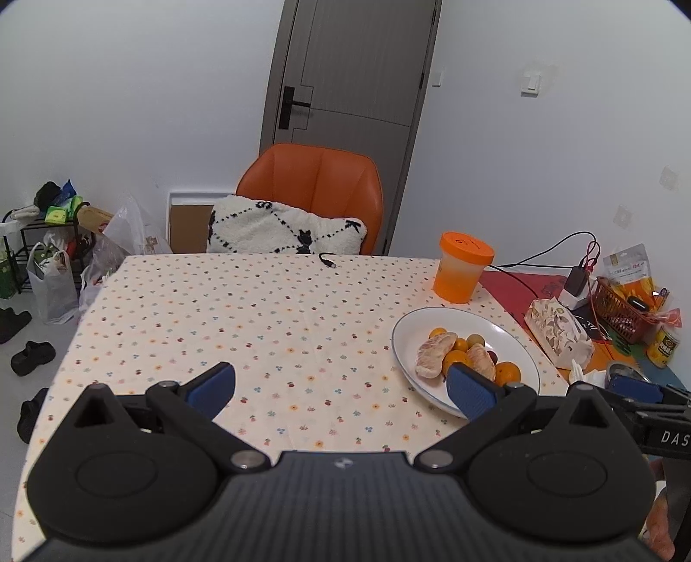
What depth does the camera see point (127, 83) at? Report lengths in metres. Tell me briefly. 1.102 m, roughly.
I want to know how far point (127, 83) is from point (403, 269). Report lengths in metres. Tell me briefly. ~1.645 m
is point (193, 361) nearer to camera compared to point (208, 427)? No.
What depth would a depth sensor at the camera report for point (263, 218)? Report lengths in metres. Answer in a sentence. Its depth is about 0.884 m.
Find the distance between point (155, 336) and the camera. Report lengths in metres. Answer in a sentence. Its depth is about 0.348 m.
